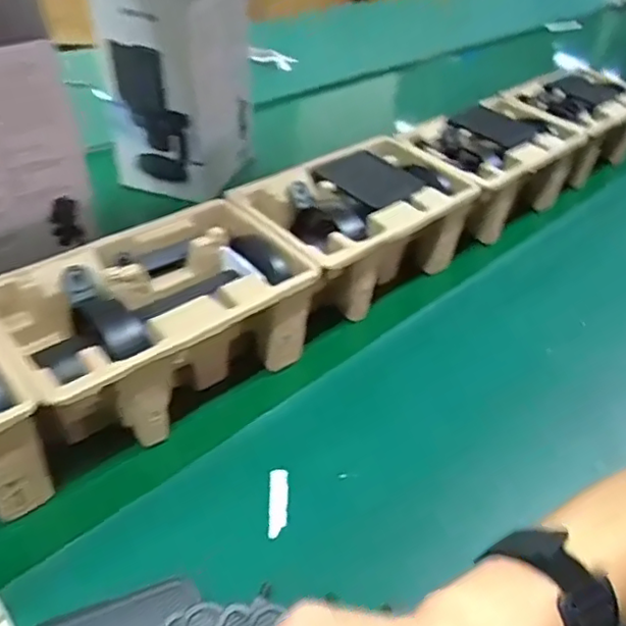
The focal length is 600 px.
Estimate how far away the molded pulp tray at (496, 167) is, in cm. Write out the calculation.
Edges: (396, 137), (586, 142)
Actual size ≈ 24.7 cm
Size in the image = √((586 - 396)² + (142 - 137)²) = 190 px
Distance from the camera = focal length · actual size / size in the image = 600 · 24.7 / 190 = 78.0 cm
